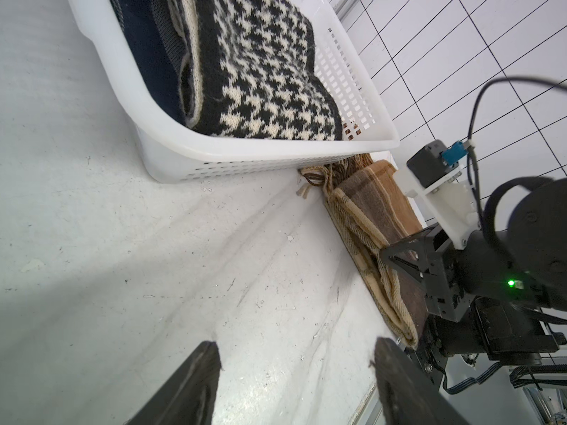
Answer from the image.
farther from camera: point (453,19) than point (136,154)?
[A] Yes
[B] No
[A] Yes
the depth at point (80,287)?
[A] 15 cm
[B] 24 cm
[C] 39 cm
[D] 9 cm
[A] 15 cm
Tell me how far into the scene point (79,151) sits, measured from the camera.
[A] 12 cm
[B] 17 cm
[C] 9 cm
[B] 17 cm
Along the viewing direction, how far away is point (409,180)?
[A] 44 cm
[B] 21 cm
[B] 21 cm
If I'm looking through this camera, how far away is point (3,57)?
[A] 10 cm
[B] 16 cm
[B] 16 cm
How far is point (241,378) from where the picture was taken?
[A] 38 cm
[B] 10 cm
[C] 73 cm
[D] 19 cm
[D] 19 cm
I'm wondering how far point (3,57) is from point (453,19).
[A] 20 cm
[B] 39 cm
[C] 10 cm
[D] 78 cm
[D] 78 cm
